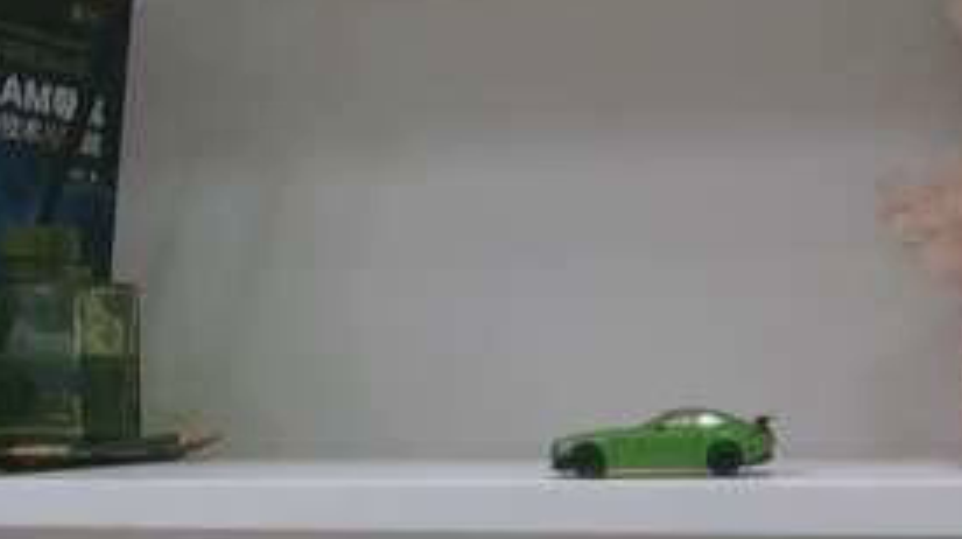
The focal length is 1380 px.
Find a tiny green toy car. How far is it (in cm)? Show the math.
Location: (687, 442)
Edges: (554, 445), (774, 439)
Size in the image = √((774 - 554)² + (445 - 439)²) = 220 px
Real size ≈ 8.0 cm
Depth = focal length × real size / size in the image = 1380 × 8.0 / 220 = 50.2 cm
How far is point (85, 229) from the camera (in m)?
0.769
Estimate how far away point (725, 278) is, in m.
0.709
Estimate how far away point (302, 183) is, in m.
0.762
